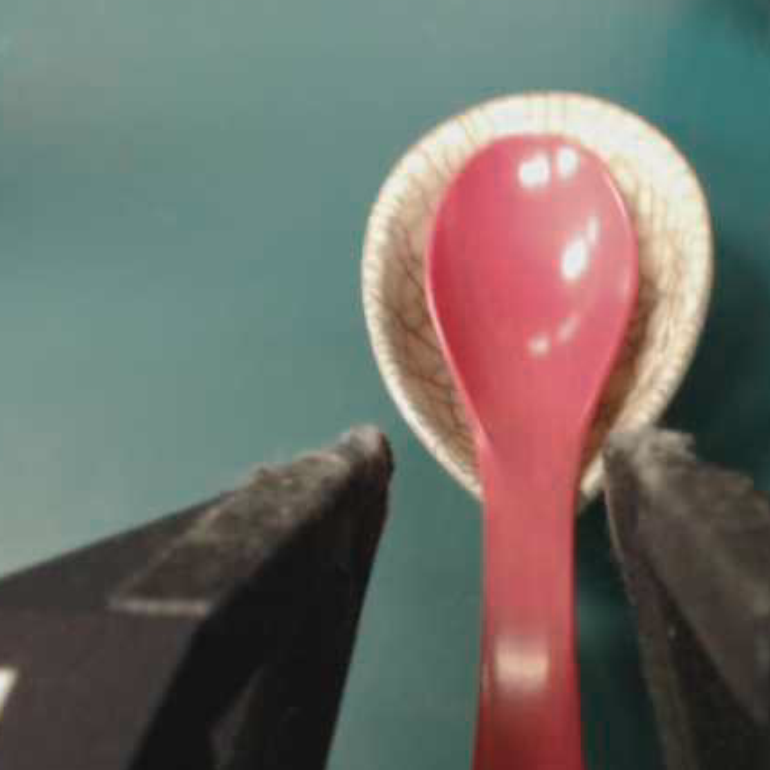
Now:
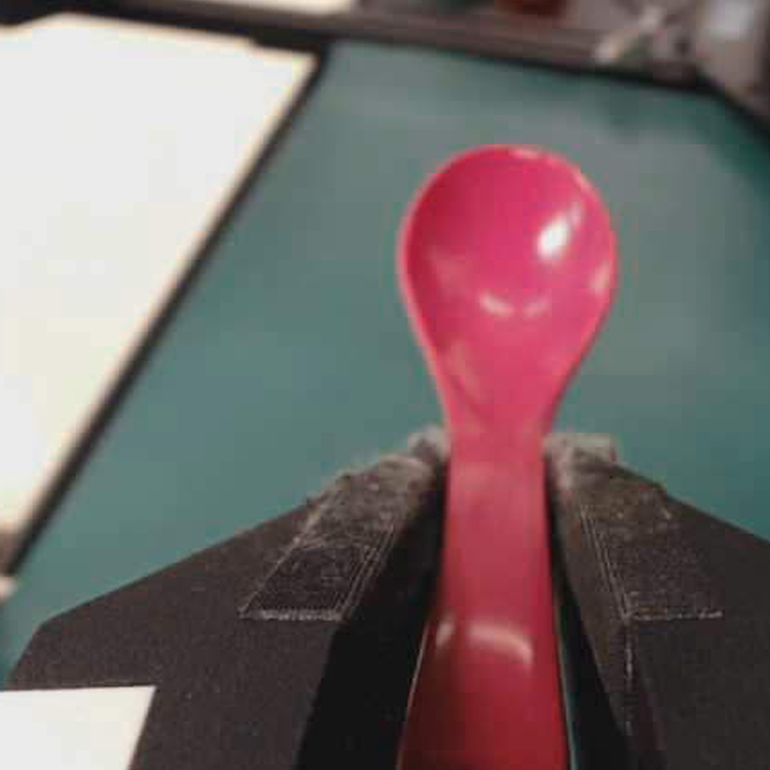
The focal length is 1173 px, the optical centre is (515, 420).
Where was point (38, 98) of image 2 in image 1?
out of view
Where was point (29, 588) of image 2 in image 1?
out of view
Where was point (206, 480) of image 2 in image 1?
out of view
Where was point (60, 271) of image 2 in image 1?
out of view
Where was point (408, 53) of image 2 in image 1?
out of view
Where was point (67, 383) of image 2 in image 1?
out of view
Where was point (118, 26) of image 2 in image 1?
out of view
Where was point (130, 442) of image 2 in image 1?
out of view
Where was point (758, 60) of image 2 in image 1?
out of view
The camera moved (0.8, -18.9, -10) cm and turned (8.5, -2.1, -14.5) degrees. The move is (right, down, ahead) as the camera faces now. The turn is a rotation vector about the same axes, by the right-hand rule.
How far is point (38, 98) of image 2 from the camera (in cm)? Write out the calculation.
Same point in image 1: out of view, so can't triangulate
Depth by eye ~ 67.1 cm
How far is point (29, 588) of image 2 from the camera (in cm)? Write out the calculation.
Same point in image 1: out of view, so can't triangulate
Depth by eye ~ 45.3 cm
